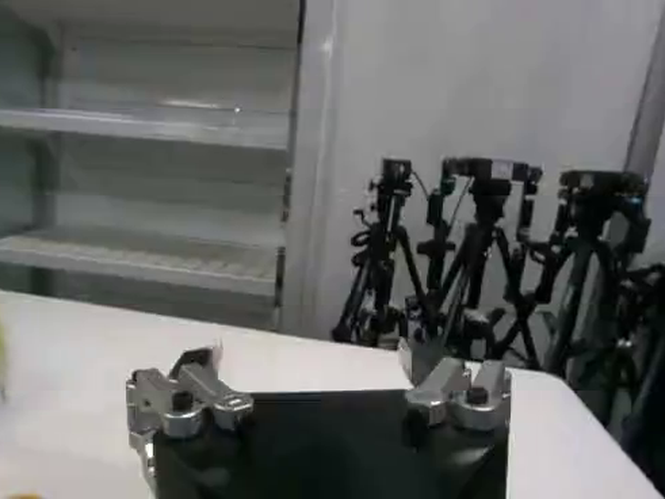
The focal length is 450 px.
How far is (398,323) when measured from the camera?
3.996 ft

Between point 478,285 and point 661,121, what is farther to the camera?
point 661,121

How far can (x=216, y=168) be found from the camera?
145.7 centimetres

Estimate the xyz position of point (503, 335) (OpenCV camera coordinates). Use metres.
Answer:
(0.523, 0.265, 1.408)

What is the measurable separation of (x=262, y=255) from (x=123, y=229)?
20.57 inches

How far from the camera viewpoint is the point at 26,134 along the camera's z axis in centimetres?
138.7

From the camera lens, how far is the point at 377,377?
54.5 cm

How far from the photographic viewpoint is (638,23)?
150.3 cm

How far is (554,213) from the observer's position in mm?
1594

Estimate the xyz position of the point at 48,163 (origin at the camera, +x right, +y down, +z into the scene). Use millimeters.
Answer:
(-975, -294, 1473)

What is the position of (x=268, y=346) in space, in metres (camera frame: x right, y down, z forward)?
(-0.087, 0.131, 0.599)

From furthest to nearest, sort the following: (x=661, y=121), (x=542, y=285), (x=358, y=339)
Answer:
(x=661, y=121), (x=542, y=285), (x=358, y=339)

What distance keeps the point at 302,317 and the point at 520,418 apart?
106.2cm

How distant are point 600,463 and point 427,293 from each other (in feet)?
2.69

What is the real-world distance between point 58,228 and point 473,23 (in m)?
1.53

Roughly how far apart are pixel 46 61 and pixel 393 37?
115.5 cm

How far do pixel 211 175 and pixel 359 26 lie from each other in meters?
0.70

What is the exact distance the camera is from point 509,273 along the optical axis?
129.4cm

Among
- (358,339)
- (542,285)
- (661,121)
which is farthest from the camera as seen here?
(661,121)

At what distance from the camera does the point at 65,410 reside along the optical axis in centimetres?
40.4

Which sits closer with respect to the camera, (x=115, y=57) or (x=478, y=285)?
(x=478, y=285)

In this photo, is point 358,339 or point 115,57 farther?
point 115,57

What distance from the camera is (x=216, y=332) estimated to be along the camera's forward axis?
62.0 centimetres
